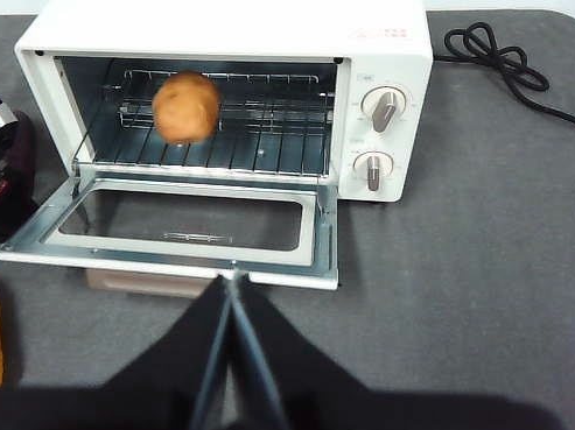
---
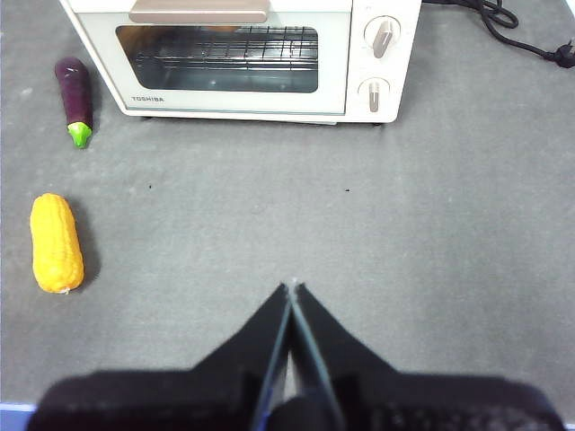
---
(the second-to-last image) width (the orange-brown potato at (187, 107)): 2.6 inches.
